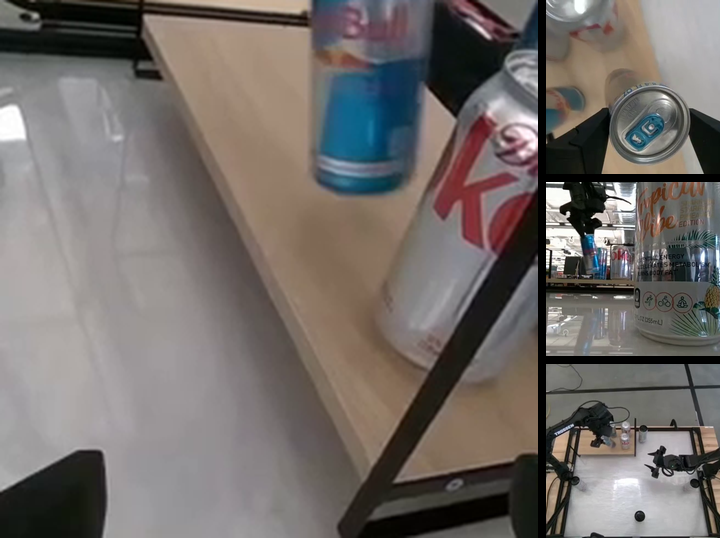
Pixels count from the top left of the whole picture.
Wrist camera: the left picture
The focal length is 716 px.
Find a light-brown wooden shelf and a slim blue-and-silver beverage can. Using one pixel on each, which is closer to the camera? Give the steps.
Light-brown wooden shelf: at (270, 227), depth ≈ 37.5 cm
Slim blue-and-silver beverage can: at (367, 77), depth ≈ 32.1 cm
Comparison: 32.1 < 37.5
Closer: slim blue-and-silver beverage can
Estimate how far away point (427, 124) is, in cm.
50.5
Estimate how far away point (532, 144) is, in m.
0.238
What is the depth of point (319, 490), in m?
0.326
